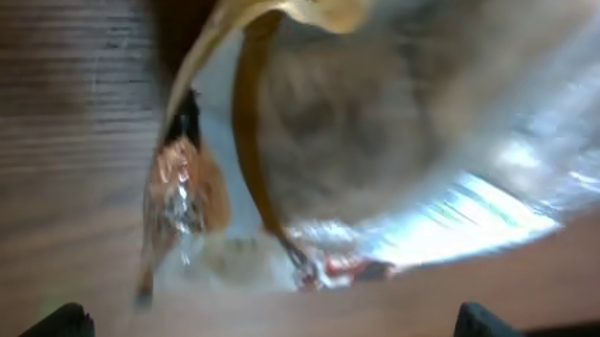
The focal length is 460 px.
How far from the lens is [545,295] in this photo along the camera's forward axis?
25.9 centimetres

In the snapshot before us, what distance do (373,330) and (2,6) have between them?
9.10 inches

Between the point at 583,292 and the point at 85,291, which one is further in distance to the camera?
the point at 583,292

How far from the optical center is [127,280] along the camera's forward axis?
0.155 metres

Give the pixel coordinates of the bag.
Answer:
[377, 110]

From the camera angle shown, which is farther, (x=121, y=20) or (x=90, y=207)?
(x=90, y=207)

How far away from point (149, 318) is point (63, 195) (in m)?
0.089

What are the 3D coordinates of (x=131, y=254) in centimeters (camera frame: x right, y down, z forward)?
(-5.4, 2.8, 14.3)

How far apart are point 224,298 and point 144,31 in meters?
0.126

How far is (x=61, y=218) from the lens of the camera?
121 millimetres

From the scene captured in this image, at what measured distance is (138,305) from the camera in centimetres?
17.3

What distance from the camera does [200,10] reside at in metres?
0.083

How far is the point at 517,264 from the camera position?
0.215m

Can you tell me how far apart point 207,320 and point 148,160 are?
111 millimetres

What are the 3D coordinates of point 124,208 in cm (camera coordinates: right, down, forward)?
(-4.9, 1.1, 12.3)

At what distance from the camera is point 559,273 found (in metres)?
0.237

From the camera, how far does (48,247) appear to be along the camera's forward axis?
13.2 centimetres

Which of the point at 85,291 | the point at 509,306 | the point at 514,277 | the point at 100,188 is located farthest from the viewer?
the point at 509,306
